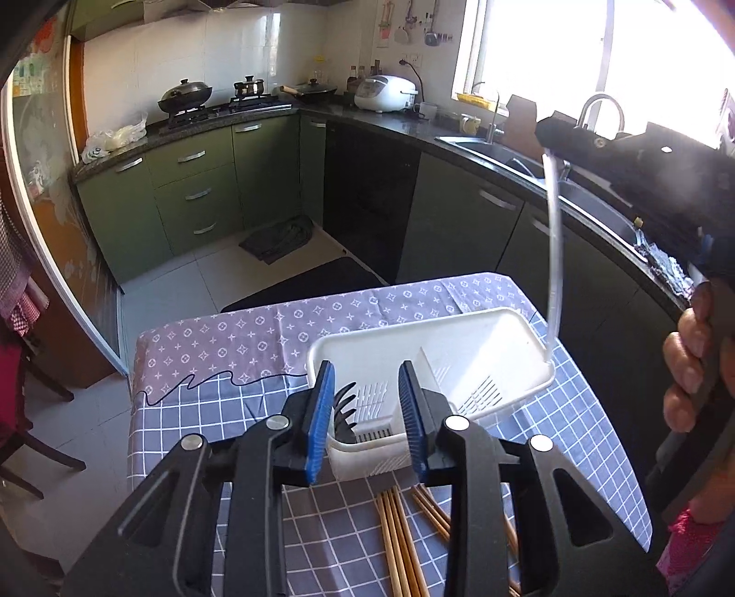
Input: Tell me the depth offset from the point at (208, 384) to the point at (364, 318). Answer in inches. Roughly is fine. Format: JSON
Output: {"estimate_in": 4}
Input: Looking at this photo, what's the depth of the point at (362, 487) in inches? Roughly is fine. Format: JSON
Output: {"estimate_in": 9}
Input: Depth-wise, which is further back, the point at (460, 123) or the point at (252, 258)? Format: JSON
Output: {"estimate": "point at (252, 258)"}
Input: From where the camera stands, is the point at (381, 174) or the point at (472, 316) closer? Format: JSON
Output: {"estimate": "point at (472, 316)"}
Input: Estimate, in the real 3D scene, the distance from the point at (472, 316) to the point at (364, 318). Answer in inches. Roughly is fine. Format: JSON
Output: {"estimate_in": 8}
